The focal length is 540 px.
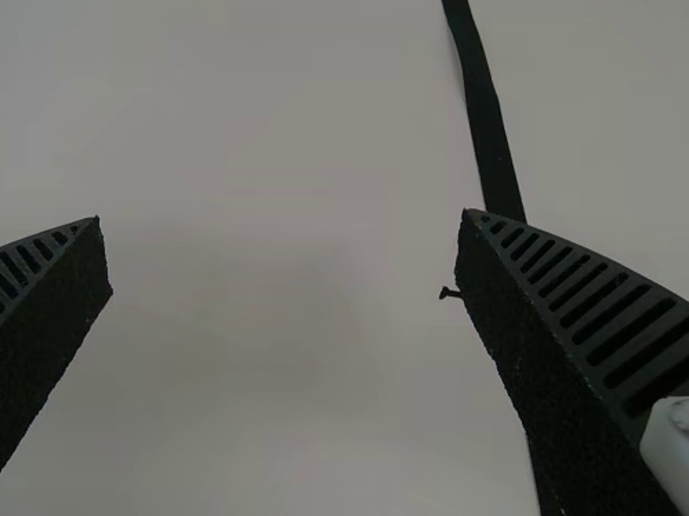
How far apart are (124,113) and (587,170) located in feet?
1.087

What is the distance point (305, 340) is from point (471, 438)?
0.096 metres

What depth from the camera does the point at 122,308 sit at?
29.9 cm

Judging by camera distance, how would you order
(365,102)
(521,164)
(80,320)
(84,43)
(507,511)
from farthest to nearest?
(84,43) → (365,102) → (521,164) → (507,511) → (80,320)

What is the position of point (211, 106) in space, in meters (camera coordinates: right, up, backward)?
(-0.099, 0.113, -0.395)

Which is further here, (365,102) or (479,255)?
(365,102)

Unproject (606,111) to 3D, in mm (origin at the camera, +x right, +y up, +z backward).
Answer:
(196, 110, -409)

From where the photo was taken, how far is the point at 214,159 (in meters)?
0.365

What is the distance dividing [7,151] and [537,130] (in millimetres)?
377

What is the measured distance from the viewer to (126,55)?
1.402 feet

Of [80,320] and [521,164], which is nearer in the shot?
[80,320]

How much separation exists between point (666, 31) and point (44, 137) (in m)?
0.516

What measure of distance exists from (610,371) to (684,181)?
1.186 ft

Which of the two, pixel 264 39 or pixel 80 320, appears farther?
pixel 264 39

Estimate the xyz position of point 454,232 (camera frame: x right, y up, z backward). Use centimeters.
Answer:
(6.8, 1.6, -34.0)

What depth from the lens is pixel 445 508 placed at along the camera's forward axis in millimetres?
251

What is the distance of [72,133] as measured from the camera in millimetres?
375

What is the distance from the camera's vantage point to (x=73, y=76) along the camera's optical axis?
1.348 feet

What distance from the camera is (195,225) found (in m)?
0.333

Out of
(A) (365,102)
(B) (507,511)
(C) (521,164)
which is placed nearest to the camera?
(B) (507,511)

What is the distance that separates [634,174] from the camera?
37.4 centimetres

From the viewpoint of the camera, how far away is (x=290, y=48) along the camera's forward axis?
1.439 feet

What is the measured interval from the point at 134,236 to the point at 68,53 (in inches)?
8.30
